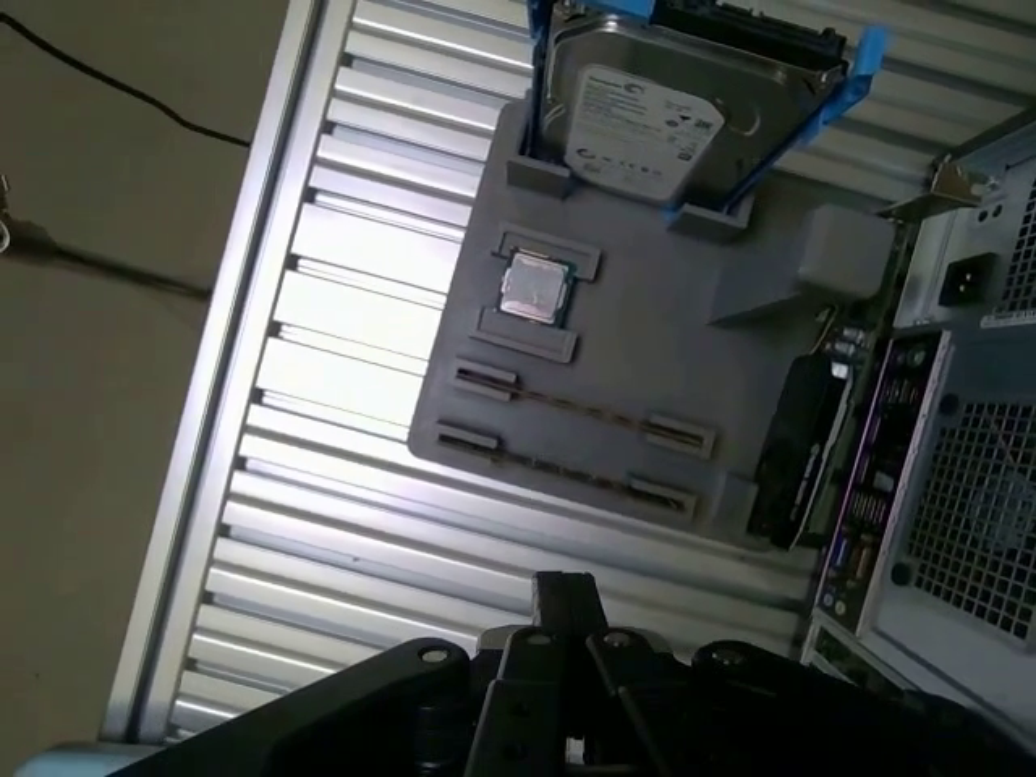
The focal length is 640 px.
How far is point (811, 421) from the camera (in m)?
0.290
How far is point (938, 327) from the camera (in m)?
0.318
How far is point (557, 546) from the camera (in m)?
0.365
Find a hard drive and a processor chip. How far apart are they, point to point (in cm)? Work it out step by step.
Hard drive: at (670, 109), depth ≈ 25.0 cm
Processor chip: at (534, 290), depth ≈ 34.4 cm
Offset in the image plane ≈ 7.6 cm
Depth offset = 34.4 - 25.0 = 9.4 cm
Straight-line distance = sqrt(offset in the image plane^2 + depth offset^2) = sqrt(7.6^2 + 9.4^2) = 12.1 cm
